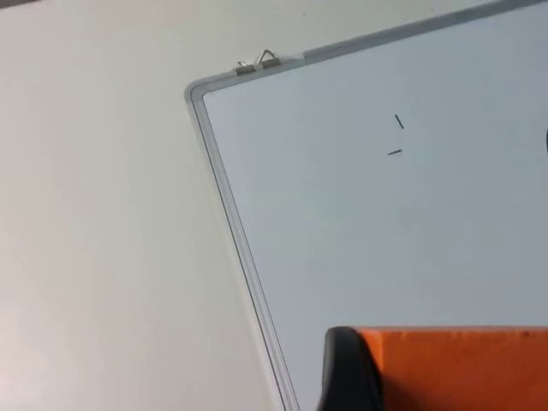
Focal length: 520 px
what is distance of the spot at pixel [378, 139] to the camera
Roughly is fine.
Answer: 19 inches.
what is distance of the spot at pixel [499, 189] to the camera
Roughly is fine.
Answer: 18 inches.
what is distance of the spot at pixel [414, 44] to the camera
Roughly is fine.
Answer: 21 inches.
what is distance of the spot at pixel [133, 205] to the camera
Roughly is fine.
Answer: 18 inches.
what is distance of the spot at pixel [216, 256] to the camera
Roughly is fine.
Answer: 17 inches.
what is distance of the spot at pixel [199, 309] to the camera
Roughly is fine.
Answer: 17 inches.
